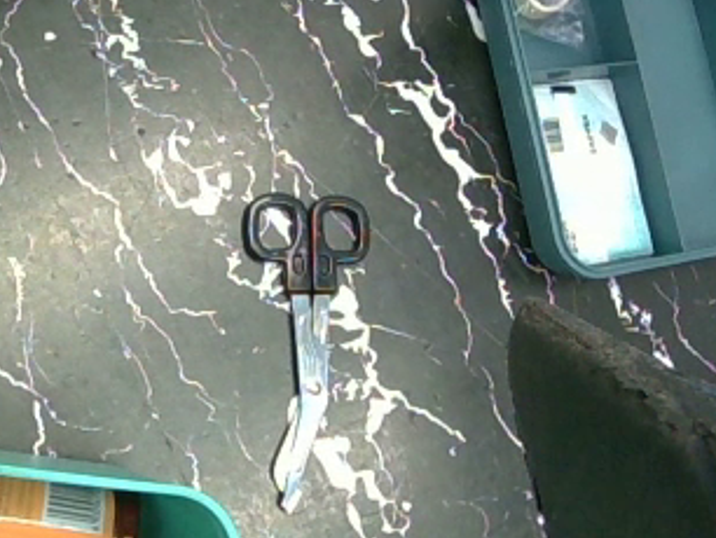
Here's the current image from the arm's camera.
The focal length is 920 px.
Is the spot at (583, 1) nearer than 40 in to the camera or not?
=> Yes
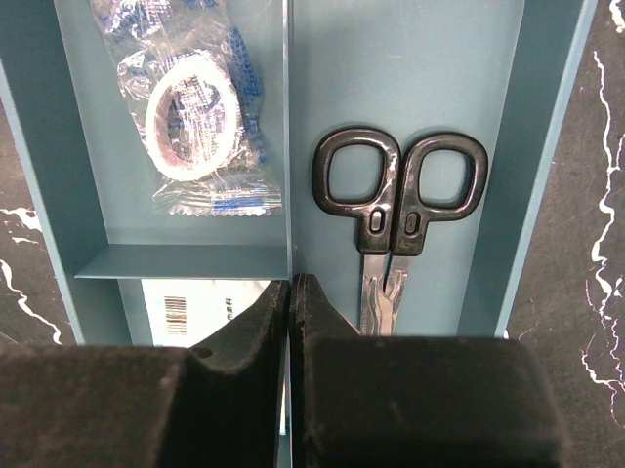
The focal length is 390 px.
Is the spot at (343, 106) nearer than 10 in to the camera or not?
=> Yes
